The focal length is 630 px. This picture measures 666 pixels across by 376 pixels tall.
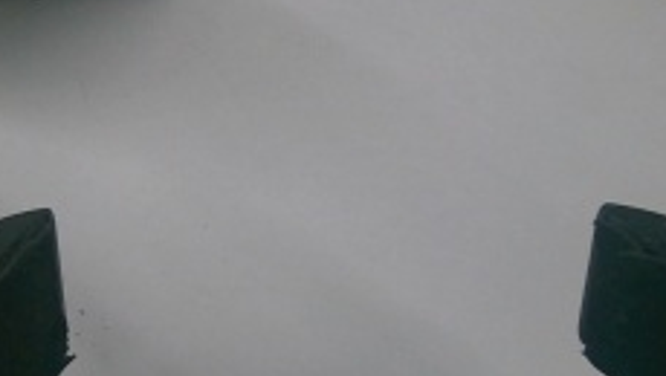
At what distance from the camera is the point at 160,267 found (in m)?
0.160

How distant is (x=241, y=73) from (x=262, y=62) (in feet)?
0.037

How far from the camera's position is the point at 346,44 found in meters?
0.251

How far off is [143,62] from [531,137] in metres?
0.150

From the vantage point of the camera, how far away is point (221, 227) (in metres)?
0.175

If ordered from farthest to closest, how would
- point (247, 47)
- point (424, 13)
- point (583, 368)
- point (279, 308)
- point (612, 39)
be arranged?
point (612, 39)
point (424, 13)
point (247, 47)
point (583, 368)
point (279, 308)

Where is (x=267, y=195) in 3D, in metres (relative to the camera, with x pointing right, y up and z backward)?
(-0.020, -0.002, -0.189)

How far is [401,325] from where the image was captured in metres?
0.177

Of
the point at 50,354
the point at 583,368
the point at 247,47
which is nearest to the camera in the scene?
the point at 50,354

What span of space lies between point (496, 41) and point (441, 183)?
0.104m

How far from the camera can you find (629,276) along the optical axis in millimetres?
87

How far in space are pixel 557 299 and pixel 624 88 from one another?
14.5 centimetres

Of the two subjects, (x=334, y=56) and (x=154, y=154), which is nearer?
(x=154, y=154)

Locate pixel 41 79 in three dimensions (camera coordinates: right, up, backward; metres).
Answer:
(-0.089, 0.033, -0.185)

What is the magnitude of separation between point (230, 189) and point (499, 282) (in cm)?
8.8

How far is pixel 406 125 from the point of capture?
0.232 m

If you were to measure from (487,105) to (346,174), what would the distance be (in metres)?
0.083

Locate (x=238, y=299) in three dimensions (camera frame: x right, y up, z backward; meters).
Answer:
(-0.025, -0.029, -0.163)

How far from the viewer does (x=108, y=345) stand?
14.3 centimetres

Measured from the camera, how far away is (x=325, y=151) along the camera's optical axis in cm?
20.9

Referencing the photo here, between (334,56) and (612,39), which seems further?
(612,39)

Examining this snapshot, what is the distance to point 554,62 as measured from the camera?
30.0cm

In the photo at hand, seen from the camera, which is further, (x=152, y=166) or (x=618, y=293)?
(x=152, y=166)
